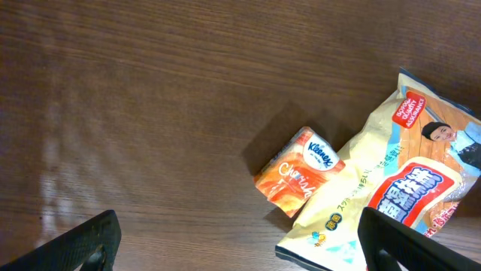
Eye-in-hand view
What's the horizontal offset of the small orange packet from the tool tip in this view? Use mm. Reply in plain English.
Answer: To be in line with the small orange packet, the fingertips should slide 61 mm right.
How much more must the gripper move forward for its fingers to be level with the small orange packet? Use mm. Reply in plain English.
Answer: The axial distance from the jaws to the small orange packet is 120 mm.
